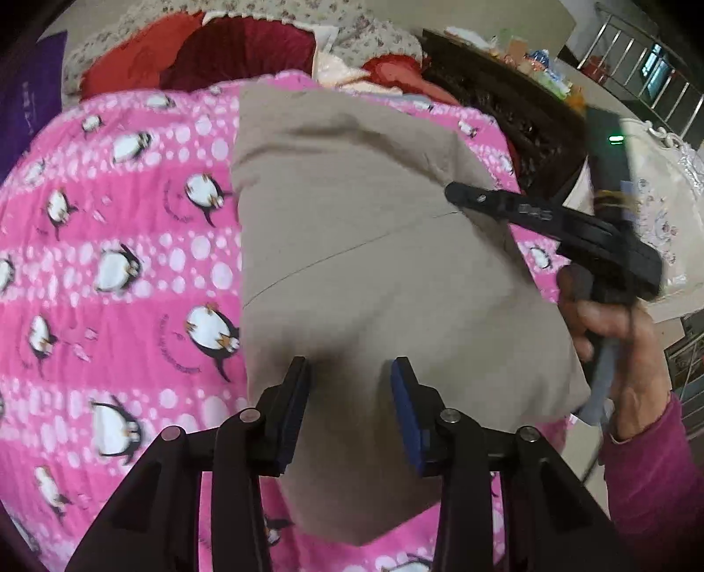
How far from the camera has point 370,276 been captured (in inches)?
5.69

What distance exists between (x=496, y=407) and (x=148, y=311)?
0.24 metres

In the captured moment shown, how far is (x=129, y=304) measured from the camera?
16.3 centimetres

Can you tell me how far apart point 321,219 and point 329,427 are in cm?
11.5

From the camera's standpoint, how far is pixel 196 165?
0.21 meters

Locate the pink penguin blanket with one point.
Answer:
[115, 273]

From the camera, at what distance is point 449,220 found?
0.543 ft

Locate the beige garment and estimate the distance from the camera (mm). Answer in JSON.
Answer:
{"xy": [361, 247], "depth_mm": 152}

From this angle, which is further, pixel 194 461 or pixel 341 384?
pixel 341 384

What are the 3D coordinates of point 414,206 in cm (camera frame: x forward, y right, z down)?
(16.7, 4.0, -5.8)

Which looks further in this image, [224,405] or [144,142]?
[144,142]

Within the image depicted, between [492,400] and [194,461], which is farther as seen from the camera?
[492,400]

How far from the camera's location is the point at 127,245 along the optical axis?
17.9 cm

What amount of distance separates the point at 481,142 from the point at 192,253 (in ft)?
1.97

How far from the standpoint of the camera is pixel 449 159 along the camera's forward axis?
18.1 cm

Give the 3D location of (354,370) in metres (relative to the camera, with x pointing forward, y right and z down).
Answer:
(0.123, 0.001, 0.035)

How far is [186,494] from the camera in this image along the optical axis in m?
0.05

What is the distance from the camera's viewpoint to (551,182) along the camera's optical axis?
22.74 inches

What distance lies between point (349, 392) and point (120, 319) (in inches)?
7.36
